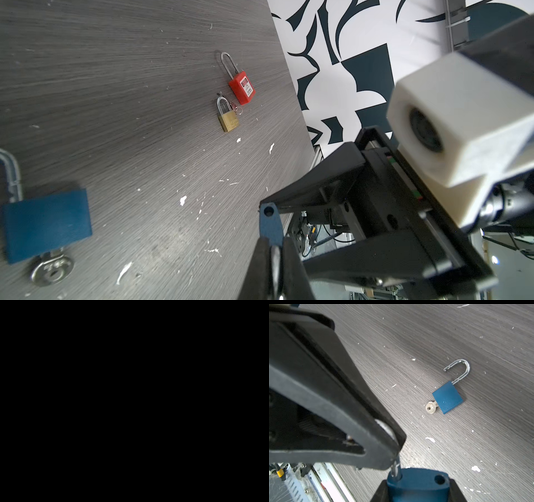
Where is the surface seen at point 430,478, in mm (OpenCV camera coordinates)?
(18, 43, 85)

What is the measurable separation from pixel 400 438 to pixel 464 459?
16.6cm

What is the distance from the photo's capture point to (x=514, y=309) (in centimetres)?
19.5

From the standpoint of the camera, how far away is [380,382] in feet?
0.948

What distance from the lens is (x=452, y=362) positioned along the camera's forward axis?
223 mm

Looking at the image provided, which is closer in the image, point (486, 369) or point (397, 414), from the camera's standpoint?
point (486, 369)

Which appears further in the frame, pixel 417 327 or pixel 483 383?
pixel 417 327

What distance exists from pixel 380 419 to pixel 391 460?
0.021 meters

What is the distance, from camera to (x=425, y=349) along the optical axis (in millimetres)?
253

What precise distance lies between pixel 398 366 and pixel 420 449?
147 millimetres

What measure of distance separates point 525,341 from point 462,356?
8.5 cm

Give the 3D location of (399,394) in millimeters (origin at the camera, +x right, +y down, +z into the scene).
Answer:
(-2, -14, 266)

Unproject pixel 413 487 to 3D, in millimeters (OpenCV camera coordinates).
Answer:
(7, 44, 80)

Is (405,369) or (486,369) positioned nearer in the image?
(486,369)

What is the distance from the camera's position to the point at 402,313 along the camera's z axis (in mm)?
285

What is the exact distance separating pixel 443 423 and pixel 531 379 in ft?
0.436

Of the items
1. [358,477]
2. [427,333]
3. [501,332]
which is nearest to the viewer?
[501,332]

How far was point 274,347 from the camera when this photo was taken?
0.062m

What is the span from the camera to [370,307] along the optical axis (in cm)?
32.5

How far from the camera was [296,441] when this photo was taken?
0.284ft

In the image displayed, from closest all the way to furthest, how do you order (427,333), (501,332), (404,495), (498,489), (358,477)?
(404,495)
(498,489)
(501,332)
(427,333)
(358,477)

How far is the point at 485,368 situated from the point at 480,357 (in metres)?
0.019

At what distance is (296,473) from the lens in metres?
0.346
